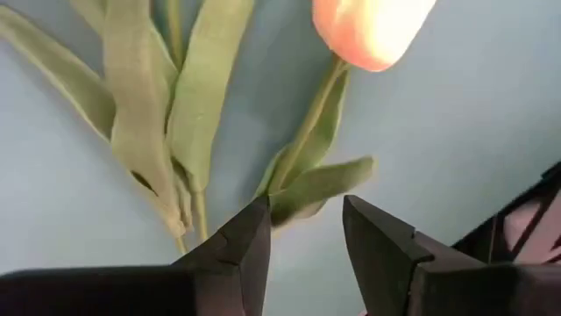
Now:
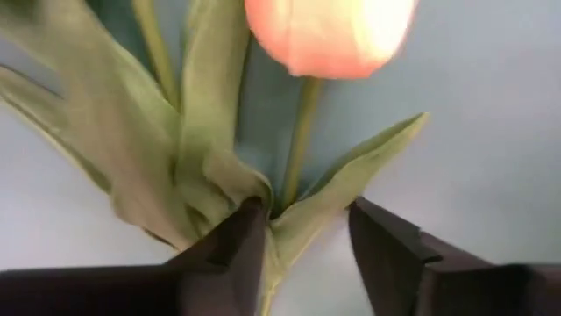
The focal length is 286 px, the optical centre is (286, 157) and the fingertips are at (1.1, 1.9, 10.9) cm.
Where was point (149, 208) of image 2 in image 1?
[144, 149]
